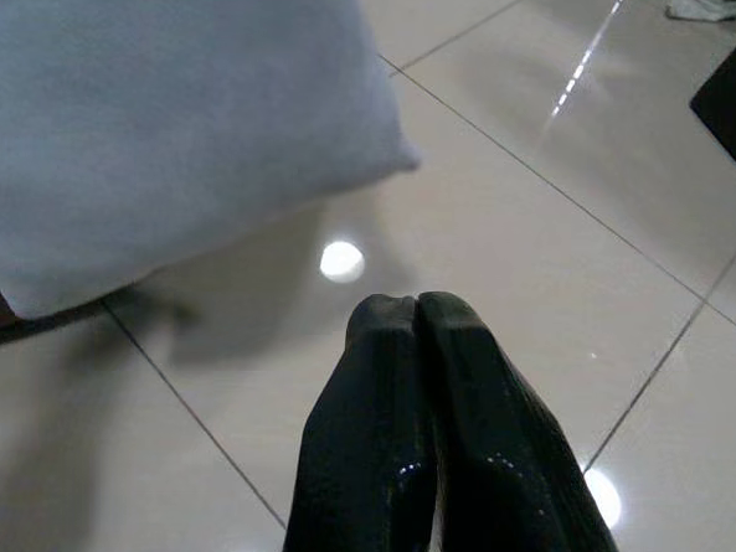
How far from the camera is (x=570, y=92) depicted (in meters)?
0.842

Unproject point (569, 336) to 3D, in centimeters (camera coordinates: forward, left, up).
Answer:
(62.6, -25.1, -7.6)

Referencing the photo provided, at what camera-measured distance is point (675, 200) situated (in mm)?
771

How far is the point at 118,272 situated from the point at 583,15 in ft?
3.218

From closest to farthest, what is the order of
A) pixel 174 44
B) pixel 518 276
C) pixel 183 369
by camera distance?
pixel 174 44, pixel 183 369, pixel 518 276

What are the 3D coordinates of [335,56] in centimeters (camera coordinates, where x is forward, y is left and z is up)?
(29.0, 1.9, 12.8)

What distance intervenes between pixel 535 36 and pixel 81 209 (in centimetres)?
87.1

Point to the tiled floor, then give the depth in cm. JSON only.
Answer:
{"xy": [560, 222], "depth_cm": 71.9}

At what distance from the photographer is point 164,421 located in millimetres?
530

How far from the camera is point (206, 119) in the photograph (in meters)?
0.275

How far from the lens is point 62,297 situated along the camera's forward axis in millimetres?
300

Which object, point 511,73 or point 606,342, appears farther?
point 511,73

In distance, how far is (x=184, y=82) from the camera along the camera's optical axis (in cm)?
26.4

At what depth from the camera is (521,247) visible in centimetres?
68.6

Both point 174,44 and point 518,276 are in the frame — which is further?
point 518,276

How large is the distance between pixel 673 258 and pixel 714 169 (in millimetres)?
212

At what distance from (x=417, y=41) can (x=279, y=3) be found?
2.164 ft

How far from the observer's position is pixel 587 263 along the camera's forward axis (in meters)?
0.688
